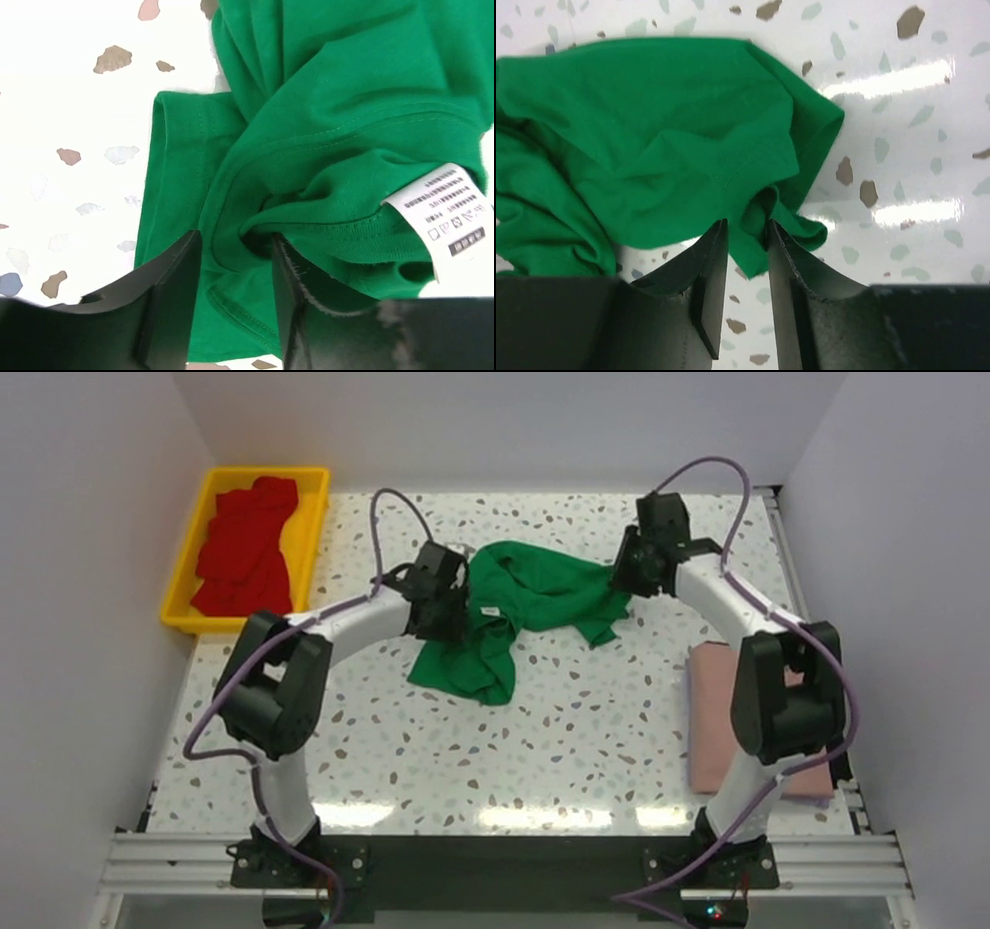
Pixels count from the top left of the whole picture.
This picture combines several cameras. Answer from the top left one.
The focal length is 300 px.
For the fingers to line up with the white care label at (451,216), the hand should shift 6.8 centimetres right.
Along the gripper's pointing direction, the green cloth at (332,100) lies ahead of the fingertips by 1.0 centimetres.
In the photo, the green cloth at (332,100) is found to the right of the gripper.
